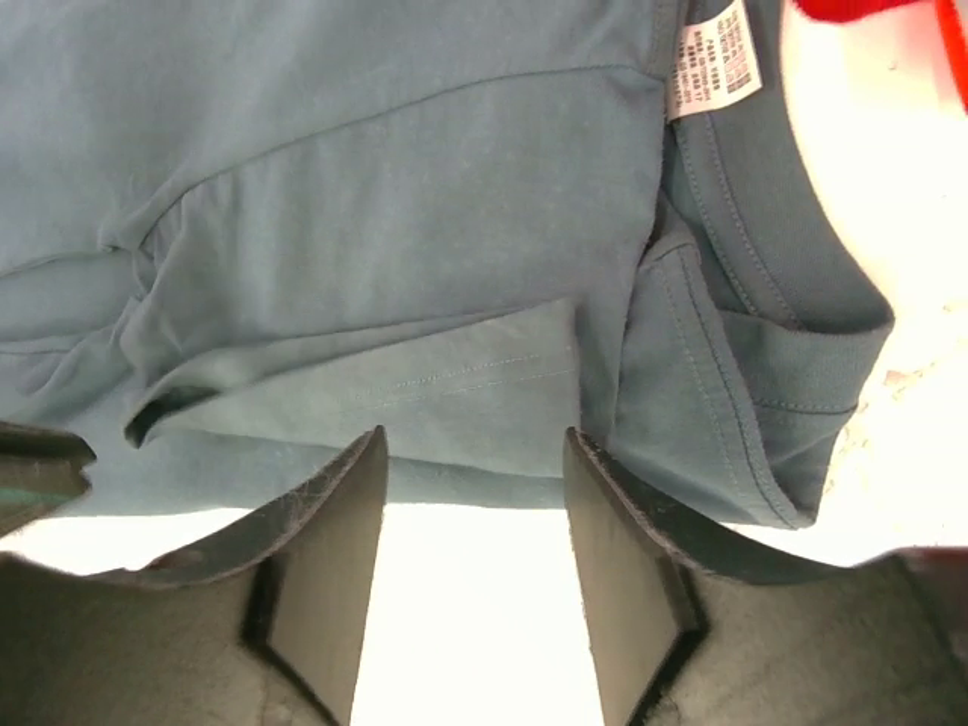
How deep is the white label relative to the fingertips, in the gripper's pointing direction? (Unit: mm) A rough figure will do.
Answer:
Approximately 102 mm.
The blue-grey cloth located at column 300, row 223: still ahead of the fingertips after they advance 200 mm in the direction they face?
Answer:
no
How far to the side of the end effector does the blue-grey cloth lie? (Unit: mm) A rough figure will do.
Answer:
From here, 69 mm to the left.
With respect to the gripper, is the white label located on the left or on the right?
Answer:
Hmm, right.
